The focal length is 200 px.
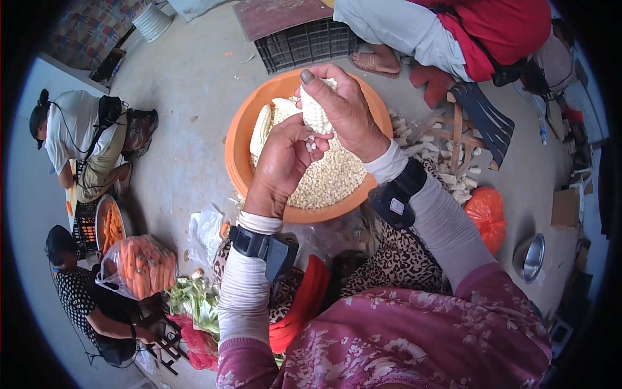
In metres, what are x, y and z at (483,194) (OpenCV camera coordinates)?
(0.716, 0.022, 0.604)

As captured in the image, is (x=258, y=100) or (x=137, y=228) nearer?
(x=258, y=100)

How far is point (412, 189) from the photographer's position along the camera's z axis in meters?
0.24

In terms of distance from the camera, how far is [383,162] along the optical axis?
232 millimetres

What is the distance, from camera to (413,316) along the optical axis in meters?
0.20

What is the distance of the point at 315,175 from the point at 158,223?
2.830 ft

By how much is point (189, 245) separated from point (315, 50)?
1017 mm

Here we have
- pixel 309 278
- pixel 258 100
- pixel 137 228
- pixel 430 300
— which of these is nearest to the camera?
pixel 430 300

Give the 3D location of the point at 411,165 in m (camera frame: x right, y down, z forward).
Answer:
(0.126, -0.031, 0.230)

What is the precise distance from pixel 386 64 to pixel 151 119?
4.233 feet

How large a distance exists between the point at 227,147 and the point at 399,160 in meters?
0.52

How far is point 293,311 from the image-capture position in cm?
33.5

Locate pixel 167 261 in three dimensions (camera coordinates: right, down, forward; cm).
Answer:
(-67.5, 33.6, 70.5)

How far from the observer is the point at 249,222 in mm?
244

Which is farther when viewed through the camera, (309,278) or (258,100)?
(258,100)

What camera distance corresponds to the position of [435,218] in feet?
0.78

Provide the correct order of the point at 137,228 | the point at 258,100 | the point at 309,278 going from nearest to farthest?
the point at 309,278, the point at 258,100, the point at 137,228

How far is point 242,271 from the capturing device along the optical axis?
24.4 cm

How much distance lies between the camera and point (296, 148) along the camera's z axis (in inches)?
11.06

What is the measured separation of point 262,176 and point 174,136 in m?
0.94

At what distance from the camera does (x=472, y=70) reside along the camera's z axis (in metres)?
0.37

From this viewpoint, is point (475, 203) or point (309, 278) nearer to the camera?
point (309, 278)

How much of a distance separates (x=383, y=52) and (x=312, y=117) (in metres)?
0.65
